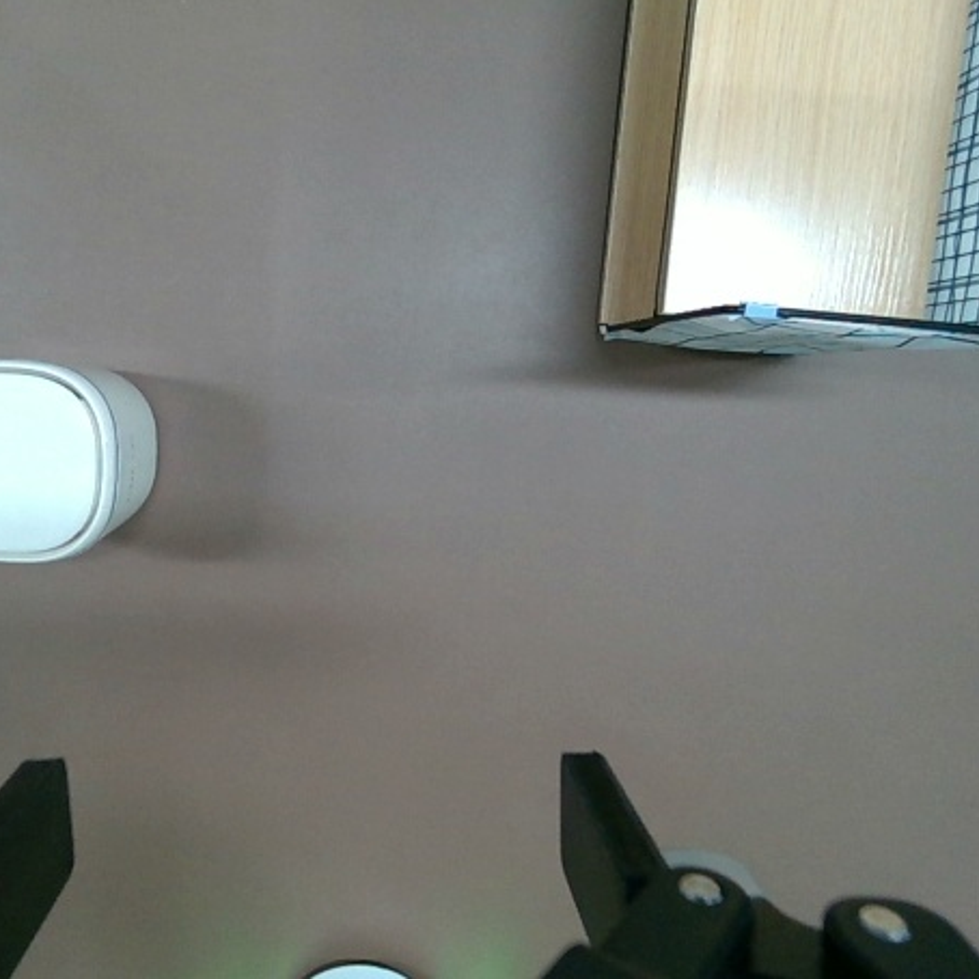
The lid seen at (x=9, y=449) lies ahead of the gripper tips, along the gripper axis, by 37.3 centimetres.
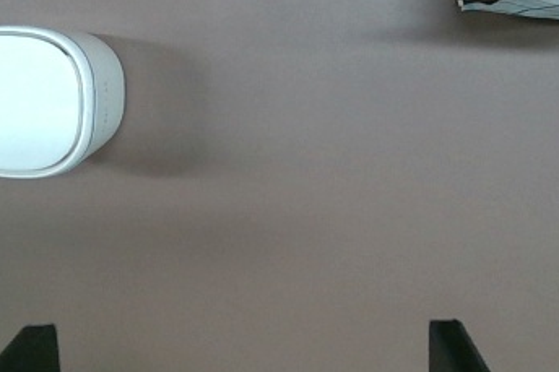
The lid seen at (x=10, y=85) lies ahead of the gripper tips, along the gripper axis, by 37.3 centimetres.
